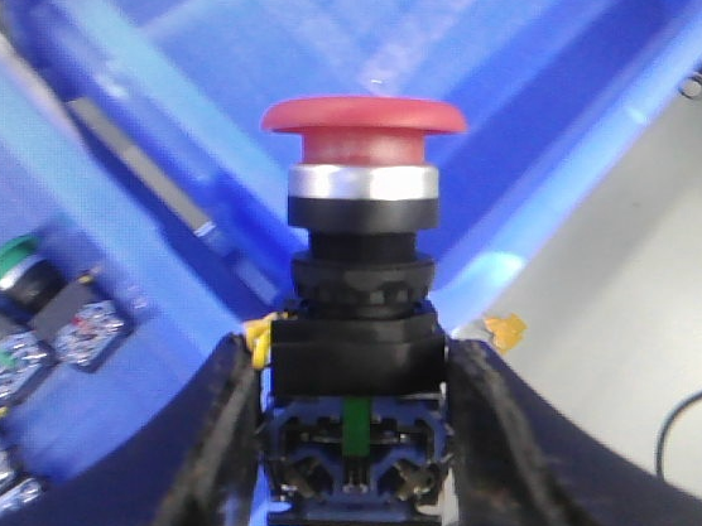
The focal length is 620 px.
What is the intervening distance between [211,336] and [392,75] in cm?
29.9

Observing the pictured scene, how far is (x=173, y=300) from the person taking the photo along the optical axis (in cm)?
21.2

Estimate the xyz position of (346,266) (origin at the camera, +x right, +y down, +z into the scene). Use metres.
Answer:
(-0.001, 0.001, 0.109)

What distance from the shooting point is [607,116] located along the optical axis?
271 mm

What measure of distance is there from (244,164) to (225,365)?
13.6 cm

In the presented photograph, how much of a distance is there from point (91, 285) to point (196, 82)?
0.513ft

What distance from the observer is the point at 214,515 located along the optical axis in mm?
84

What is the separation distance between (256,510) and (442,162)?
29.8 centimetres

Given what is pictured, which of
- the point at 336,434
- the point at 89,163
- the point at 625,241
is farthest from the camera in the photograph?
the point at 625,241

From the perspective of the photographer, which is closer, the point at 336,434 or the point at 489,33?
the point at 336,434

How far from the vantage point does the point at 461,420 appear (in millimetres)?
105

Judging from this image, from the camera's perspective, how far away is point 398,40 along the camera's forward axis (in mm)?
459

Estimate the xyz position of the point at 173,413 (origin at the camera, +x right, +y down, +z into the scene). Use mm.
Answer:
(-25, 21, 89)

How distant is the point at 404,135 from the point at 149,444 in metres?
0.064

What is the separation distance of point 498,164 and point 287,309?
0.364m

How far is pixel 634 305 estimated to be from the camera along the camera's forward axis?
131.3 cm

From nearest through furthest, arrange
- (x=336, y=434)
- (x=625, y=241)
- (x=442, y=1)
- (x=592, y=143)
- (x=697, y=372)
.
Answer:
(x=336, y=434), (x=592, y=143), (x=442, y=1), (x=697, y=372), (x=625, y=241)

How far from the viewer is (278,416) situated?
110 mm

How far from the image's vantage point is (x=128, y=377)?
1.141 ft

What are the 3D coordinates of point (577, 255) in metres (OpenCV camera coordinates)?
(0.491, -0.017, 1.346)

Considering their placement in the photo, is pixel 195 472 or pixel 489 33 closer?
pixel 195 472

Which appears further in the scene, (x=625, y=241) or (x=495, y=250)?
(x=625, y=241)

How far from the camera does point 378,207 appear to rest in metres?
0.106
